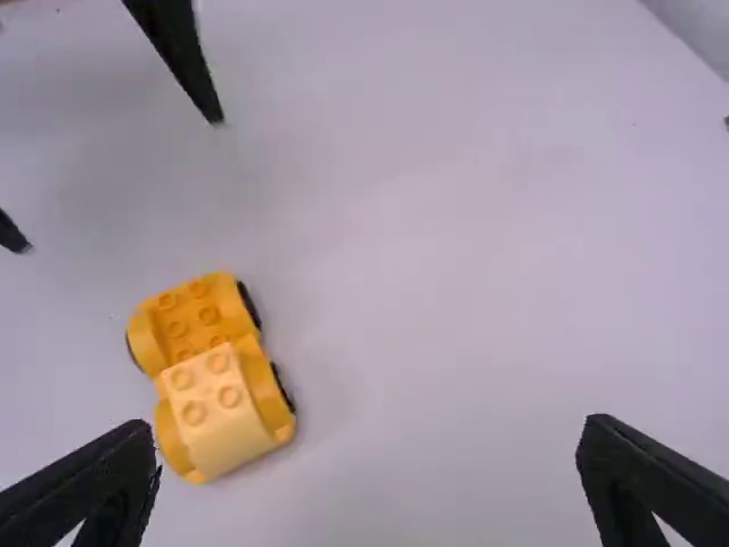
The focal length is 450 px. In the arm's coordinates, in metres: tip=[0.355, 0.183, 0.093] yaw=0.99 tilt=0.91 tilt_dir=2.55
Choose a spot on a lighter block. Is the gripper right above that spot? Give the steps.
Lighter block: at (218, 403)
Where the gripper would land: (366, 474)
Error right in the picture ≈ -0.063 m
Error up in the picture ≈ 0.025 m
Picture right, in the arm's axes = (cos(yaw), sin(yaw)) = (cos(0.99), sin(0.99)) = (0.549, 0.836)
Picture up, in the arm's axes = (-sin(yaw), cos(yaw)) = (-0.836, 0.549)
Move = error right * picture right + error up * picture up = -0.063 * (0.549, 0.836) + 0.025 * (-0.836, 0.549) = (-0.055, -0.039) m
Goal = tip + move = (0.355, 0.183) + (-0.055, -0.039) = (0.300, 0.144) m
Length of the move = sqrt((-0.055)^2 + (-0.039)^2) = 0.067 m
Lined up (within 0.02 m)? 0.067 >= 0.02, so no
